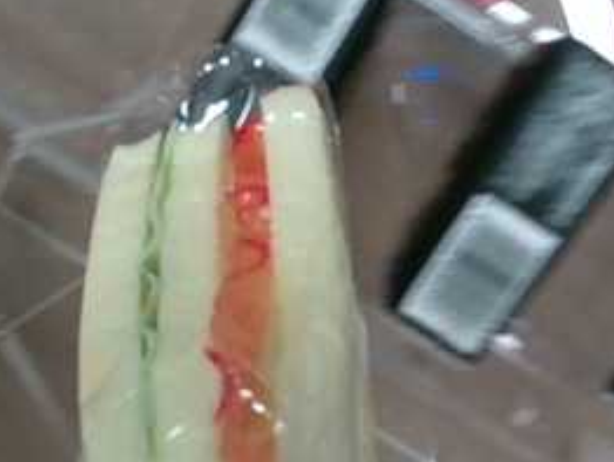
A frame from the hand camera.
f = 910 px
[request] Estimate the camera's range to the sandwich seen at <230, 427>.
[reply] 0.125 m
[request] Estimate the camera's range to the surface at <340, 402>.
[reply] 0.130 m
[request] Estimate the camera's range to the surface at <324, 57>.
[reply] 0.195 m
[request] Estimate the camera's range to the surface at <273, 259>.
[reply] 0.139 m
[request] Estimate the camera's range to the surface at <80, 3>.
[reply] 0.342 m
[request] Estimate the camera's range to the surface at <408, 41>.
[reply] 0.329 m
